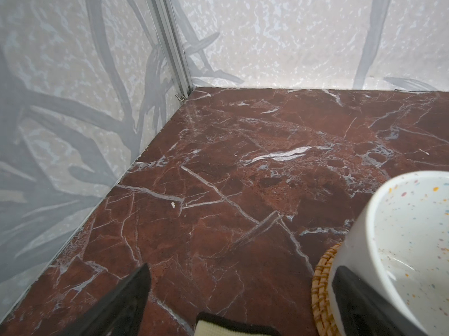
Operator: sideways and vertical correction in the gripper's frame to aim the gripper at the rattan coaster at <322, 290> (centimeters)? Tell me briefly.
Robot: Move 6.2 cm right and 5.5 cm down.
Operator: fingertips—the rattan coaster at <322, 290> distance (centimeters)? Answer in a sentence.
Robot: From the end effector fingertips to the rattan coaster at <322, 290> it is 8.8 cm.
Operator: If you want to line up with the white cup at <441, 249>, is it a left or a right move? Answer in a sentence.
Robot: To reach the white cup at <441, 249>, the hand has to go right.
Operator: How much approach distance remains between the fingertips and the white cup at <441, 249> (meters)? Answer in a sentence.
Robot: To be level with the white cup at <441, 249>, the gripper must still advance 0.023 m.
